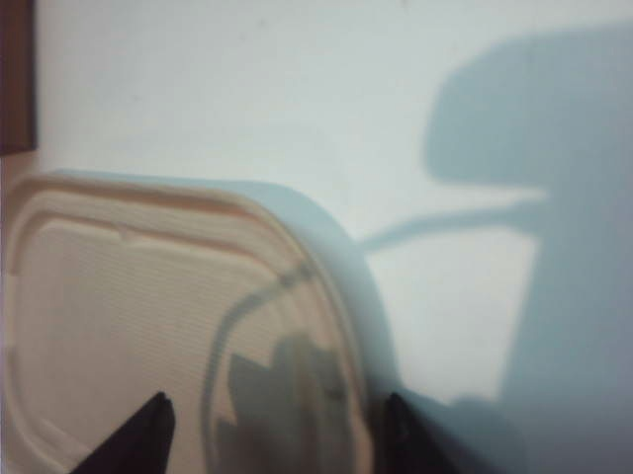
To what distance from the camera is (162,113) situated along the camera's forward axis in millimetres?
154

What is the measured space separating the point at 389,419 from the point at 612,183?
64 millimetres

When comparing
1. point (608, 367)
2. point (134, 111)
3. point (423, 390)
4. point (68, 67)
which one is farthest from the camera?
point (68, 67)

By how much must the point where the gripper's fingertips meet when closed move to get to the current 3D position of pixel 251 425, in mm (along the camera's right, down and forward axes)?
(-11, 16, 31)

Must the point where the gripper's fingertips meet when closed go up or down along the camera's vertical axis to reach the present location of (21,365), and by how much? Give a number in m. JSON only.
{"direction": "down", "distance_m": 0.025}

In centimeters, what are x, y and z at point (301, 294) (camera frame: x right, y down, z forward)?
(-0.5, 1.5, 11.5)

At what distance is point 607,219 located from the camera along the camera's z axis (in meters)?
0.081

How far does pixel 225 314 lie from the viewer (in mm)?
132

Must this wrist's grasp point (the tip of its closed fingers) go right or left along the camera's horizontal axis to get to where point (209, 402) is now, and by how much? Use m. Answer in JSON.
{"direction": "left", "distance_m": 0.025}

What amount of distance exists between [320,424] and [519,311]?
0.056 m

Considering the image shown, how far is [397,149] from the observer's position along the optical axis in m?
0.104

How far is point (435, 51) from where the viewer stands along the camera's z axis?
0.098 m

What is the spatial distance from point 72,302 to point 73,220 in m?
0.034

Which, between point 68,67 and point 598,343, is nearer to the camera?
point 598,343

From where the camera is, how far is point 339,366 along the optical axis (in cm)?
11.0

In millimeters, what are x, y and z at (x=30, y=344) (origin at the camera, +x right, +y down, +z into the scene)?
(-135, 50, 209)

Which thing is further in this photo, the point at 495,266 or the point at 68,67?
the point at 68,67

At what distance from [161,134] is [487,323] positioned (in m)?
0.120

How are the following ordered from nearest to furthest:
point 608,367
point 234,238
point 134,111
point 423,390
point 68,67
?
point 608,367 → point 423,390 → point 234,238 → point 134,111 → point 68,67

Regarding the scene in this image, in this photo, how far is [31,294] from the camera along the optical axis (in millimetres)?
206

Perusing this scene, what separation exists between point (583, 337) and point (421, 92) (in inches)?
2.34

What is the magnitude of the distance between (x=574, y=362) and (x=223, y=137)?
10.8 centimetres

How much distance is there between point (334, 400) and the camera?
111 mm

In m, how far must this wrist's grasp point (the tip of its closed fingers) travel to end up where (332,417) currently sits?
0.021

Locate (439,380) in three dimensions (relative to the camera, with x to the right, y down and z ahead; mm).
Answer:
(26, 32, 100)

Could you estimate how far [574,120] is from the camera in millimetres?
83
